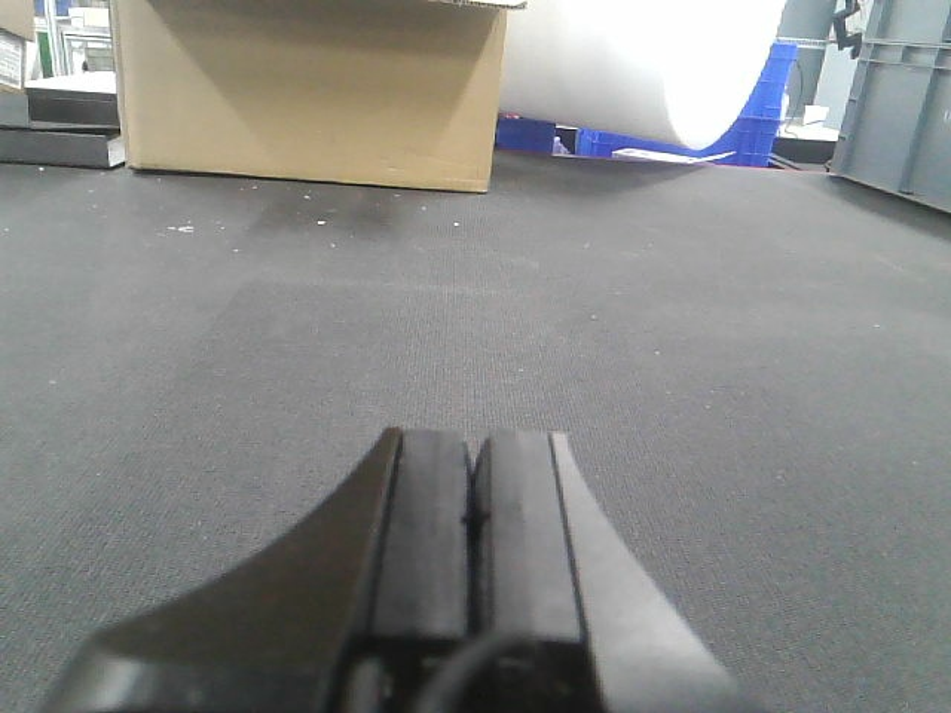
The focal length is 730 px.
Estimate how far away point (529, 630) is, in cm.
7.2
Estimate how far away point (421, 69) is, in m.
0.89
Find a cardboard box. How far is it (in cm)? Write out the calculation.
Pixel: (375, 92)
Opposite edges: (121, 95), (497, 95)
Span in pixels = 497 - 121 = 376 px
Real span ≈ 43.7 cm
Distance from the camera = focal length × real span / span in pixels = 730 × 43.7 / 376 = 84.8 cm
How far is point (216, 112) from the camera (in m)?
0.87
